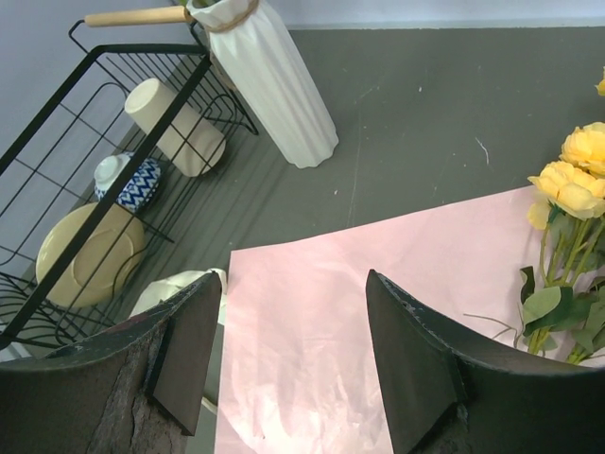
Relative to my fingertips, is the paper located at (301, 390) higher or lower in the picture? In the picture, the paper located at (301, 390) appears lower than the fingertips.
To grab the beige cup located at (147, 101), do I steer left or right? The answer is left.
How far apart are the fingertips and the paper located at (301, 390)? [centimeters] roughly 26.5 cm
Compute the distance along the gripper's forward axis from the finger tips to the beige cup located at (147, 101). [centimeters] Roughly 34.6 cm ahead of the tips.
